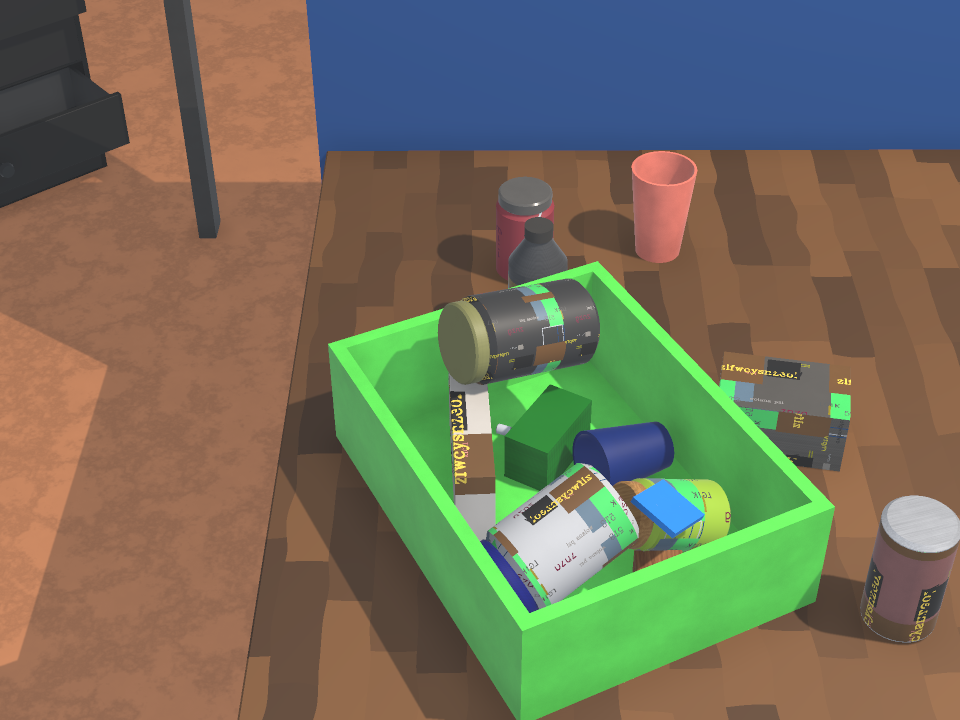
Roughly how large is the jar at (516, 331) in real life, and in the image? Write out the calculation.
Real span: about 15.4 cm
Edge pixels: (439, 347), (598, 315)
Apparent span = sqrt((598 - 439)^2 + (347 - 315)^2) = 162 px
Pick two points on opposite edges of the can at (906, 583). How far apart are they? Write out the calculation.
Real span: about 13.2 cm
Edge pixels: (892, 640), (928, 497)
Apparent span = sqrt((928 - 892)^2 + (640 - 497)^2) = 147 px
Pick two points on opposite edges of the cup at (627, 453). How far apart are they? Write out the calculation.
Real span: about 9.8 cm
Edge pixels: (573, 461), (673, 448)
Apparent span = sqrt((673 - 573)^2 + (461 - 448)^2) = 101 px
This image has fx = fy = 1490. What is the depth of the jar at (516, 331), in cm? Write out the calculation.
Depth = focal length * real span / apparent span = 1490 * 15.4 / 162 = 141.6 cm
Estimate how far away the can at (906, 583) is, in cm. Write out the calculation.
Depth = focal length * real span / apparent span = 1490 * 13.2 / 147 = 133.8 cm
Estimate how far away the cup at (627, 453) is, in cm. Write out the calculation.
Depth = focal length * real span / apparent span = 1490 * 9.8 / 101 = 144.6 cm
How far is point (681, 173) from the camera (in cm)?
172.3
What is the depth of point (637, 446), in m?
1.414
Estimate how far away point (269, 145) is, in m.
3.098
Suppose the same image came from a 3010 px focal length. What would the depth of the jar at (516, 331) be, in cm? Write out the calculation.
Depth = focal length * real span / apparent span = 3010 * 15.4 / 162 = 286.1 cm
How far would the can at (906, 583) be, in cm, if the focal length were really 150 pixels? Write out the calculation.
Depth = focal length * real span / apparent span = 150 * 13.2 / 147 = 13.5 cm
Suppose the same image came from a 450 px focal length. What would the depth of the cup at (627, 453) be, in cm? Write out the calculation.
Depth = focal length * real span / apparent span = 450 * 9.8 / 101 = 43.7 cm
